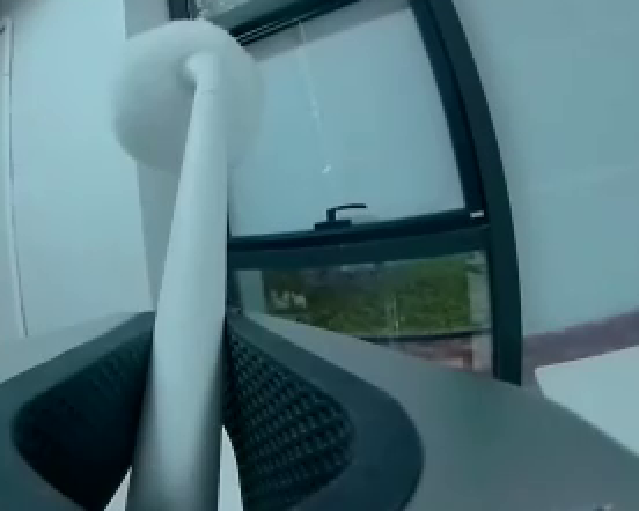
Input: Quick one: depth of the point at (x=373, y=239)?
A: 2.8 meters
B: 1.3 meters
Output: B
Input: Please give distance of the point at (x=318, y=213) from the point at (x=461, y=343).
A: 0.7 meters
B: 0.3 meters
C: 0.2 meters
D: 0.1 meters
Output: A
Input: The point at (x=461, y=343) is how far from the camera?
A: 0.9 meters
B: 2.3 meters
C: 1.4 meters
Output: C
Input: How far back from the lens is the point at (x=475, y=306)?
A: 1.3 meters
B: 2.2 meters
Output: A
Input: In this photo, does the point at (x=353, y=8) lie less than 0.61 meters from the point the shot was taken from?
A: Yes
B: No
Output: B
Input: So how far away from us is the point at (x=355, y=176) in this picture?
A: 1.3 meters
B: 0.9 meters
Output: A
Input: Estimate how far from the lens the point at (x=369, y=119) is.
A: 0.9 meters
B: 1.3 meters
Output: B
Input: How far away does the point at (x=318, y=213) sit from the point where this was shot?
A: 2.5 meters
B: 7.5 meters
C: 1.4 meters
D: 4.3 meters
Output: C
